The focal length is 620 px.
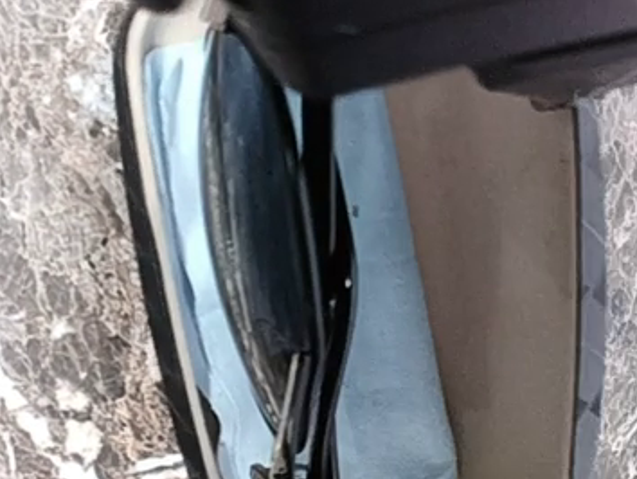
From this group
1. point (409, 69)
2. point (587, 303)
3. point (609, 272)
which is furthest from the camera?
point (609, 272)

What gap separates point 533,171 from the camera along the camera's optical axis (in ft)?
0.39

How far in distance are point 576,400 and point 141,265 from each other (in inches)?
4.30

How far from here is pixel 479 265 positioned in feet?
0.46

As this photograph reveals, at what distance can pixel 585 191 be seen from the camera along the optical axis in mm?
109

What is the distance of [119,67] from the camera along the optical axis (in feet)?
0.45

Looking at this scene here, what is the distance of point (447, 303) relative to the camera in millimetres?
152

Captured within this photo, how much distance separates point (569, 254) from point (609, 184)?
0.401ft

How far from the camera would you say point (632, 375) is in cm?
24.8

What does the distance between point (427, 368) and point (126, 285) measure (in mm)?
81

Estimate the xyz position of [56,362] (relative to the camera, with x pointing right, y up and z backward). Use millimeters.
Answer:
(-68, -33, -150)

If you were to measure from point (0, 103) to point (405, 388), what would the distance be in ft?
0.41

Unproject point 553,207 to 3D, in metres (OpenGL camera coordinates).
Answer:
(0.046, 0.006, -0.115)

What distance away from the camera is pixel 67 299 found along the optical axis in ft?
0.49

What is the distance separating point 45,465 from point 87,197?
0.08m

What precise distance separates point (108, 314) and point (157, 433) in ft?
0.13

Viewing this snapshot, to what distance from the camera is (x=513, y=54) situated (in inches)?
1.66

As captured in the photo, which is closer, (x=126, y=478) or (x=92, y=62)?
(x=92, y=62)

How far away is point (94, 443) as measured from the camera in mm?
159

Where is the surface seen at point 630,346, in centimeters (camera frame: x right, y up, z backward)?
(13.5, -4.8, -24.3)

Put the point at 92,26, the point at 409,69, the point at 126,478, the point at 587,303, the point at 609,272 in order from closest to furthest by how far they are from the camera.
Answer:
the point at 409,69
the point at 587,303
the point at 92,26
the point at 126,478
the point at 609,272

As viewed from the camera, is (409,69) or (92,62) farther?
(92,62)
